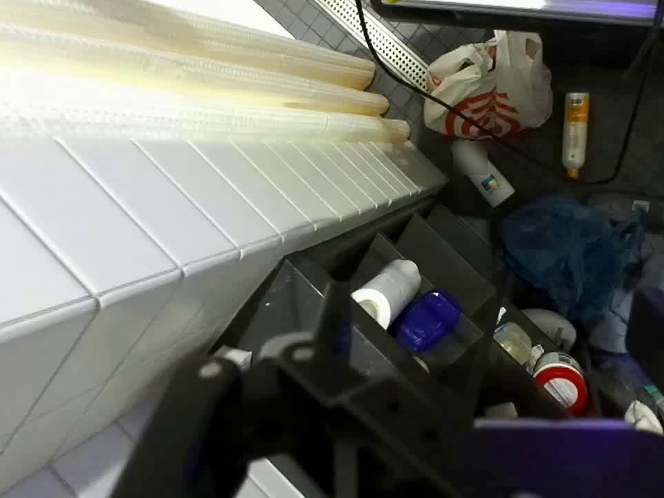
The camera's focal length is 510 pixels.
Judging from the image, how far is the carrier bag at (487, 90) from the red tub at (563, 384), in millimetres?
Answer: The segment joining the carrier bag at (487, 90) and the red tub at (563, 384) has a length of 644 millimetres.
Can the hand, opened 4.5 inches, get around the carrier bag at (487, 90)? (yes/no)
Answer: no
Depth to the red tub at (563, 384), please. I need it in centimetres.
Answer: The distance between the lens and the red tub at (563, 384) is 95.1 centimetres.
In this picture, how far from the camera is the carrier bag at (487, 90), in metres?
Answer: The estimated depth of the carrier bag at (487, 90) from the camera is 1.132 metres.
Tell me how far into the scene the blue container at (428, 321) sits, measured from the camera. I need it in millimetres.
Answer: The blue container at (428, 321) appears at a camera distance of 820 millimetres.
